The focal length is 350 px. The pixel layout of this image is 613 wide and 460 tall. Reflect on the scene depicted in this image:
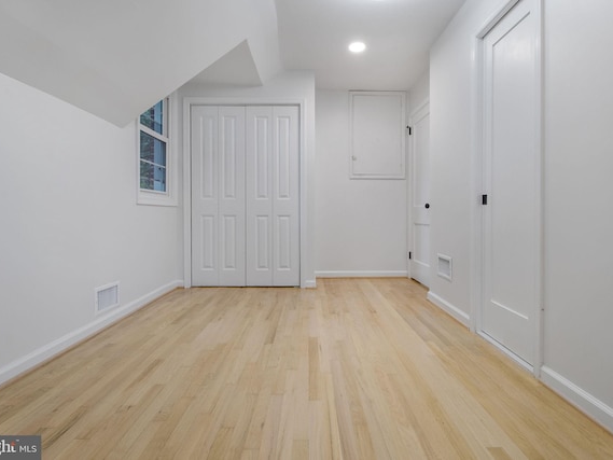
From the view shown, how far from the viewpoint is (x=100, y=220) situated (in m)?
2.38

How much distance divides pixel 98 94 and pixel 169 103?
183 cm

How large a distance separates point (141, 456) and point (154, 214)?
2.47 meters

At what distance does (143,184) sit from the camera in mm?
3162

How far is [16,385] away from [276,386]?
117 centimetres

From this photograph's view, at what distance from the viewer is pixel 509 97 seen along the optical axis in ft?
6.59

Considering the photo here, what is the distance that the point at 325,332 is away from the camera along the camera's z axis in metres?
2.37

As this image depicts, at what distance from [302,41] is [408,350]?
2.80m

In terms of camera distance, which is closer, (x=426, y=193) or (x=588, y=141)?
(x=588, y=141)

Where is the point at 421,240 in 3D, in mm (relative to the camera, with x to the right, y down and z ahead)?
(1364, 127, 4141)

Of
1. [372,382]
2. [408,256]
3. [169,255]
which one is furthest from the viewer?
[408,256]

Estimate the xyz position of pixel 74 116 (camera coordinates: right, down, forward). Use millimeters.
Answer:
(-1368, -669, 2104)

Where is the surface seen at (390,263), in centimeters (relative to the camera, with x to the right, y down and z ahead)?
(109, 43, 455)

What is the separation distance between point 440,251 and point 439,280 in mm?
261

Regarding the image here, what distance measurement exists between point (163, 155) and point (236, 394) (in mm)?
2841

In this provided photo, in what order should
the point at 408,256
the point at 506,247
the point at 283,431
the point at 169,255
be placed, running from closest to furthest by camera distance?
1. the point at 283,431
2. the point at 506,247
3. the point at 169,255
4. the point at 408,256

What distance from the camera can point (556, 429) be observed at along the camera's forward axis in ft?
4.15

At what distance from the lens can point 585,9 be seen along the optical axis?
1400mm

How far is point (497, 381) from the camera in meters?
1.64

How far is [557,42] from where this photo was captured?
5.13ft

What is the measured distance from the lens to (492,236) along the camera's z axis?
2198 millimetres

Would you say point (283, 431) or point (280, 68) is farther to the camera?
point (280, 68)

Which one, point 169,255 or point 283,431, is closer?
point 283,431
